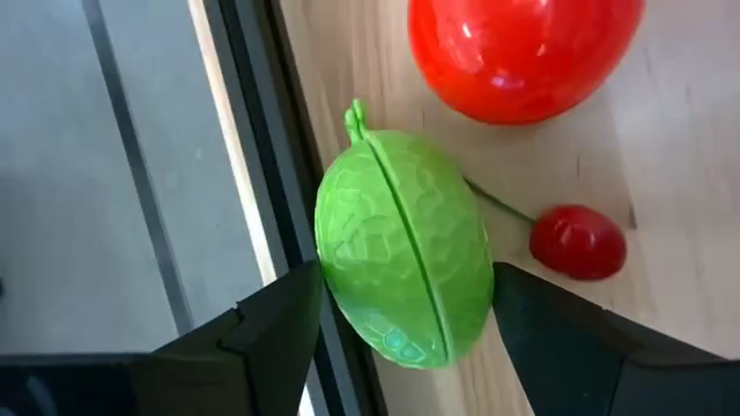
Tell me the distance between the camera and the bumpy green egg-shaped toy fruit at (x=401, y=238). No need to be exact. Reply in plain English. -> The picture puts the bumpy green egg-shaped toy fruit at (x=401, y=238) at a depth of 87 millimetres.
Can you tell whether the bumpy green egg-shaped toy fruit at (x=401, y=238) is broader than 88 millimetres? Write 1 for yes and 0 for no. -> 0
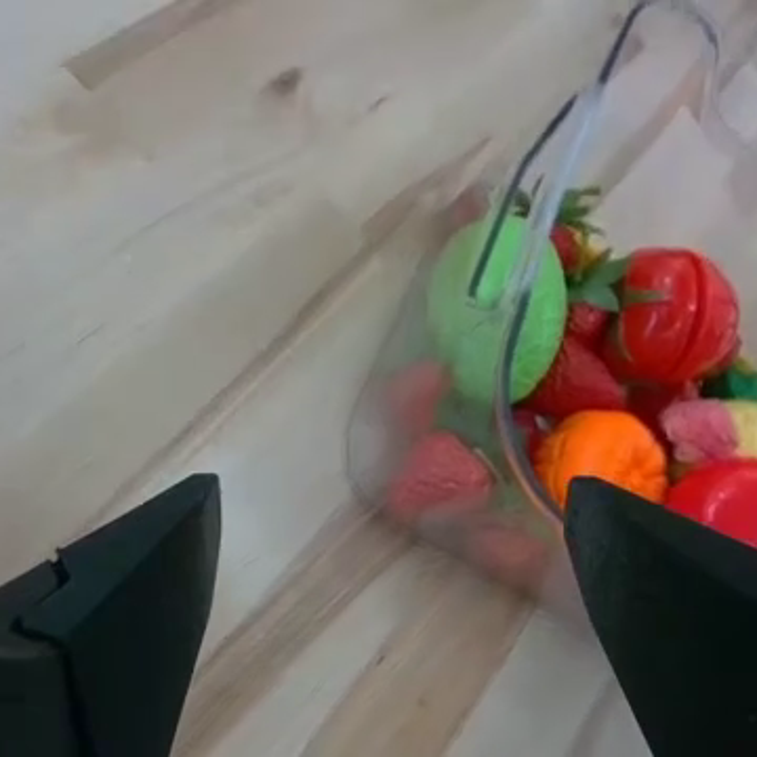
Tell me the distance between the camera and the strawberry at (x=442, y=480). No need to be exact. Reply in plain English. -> The picture puts the strawberry at (x=442, y=480) at a depth of 226 millimetres.
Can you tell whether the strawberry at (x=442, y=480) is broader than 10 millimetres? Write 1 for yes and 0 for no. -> 1
